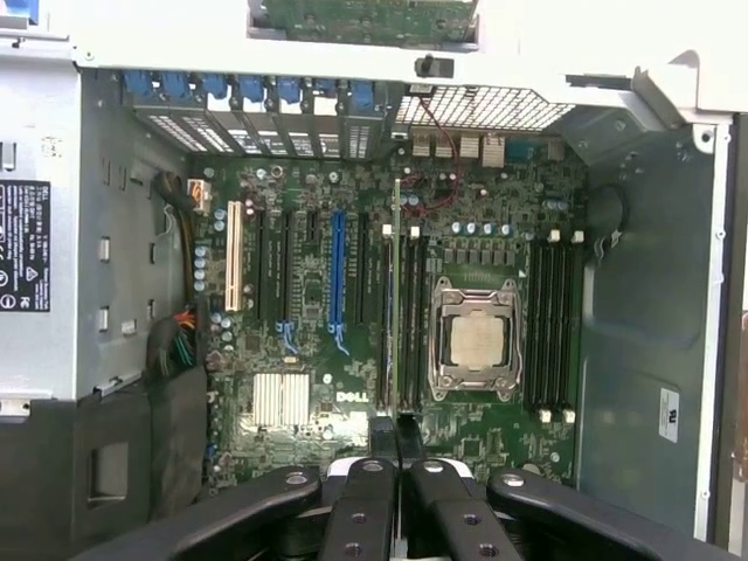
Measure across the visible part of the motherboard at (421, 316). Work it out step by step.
Physical size ≈ 30.5 cm
Edges: (210, 324), (579, 311)
Size in pixels = √((579 − 210)² + (324 − 311)²) = 369 px
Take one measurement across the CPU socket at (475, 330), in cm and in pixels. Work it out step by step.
Physical size ≈ 8.2 cm
Edges: (475, 290), (475, 389)
Size in pixels = 389 − 290 = 99 px
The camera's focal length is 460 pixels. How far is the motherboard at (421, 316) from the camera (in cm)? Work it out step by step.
Depth = focal length × physical size ÷ size in pixels = 460 × 30.5 ÷ 369 = 38.0 cm
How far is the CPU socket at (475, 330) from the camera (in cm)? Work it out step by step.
Depth = focal length × physical size ÷ size in pixels = 460 × 8.2 ÷ 99 = 38.1 cm
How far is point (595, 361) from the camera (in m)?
0.370
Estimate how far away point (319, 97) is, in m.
0.267
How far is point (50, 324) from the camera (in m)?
0.225
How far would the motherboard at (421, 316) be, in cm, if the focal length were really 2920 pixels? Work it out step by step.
Depth = focal length × physical size ÷ size in pixels = 2920 × 30.5 ÷ 369 = 241.4 cm
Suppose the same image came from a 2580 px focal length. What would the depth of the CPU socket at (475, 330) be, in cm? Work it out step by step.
Depth = focal length × physical size ÷ size in pixels = 2580 × 8.2 ÷ 99 = 213.7 cm
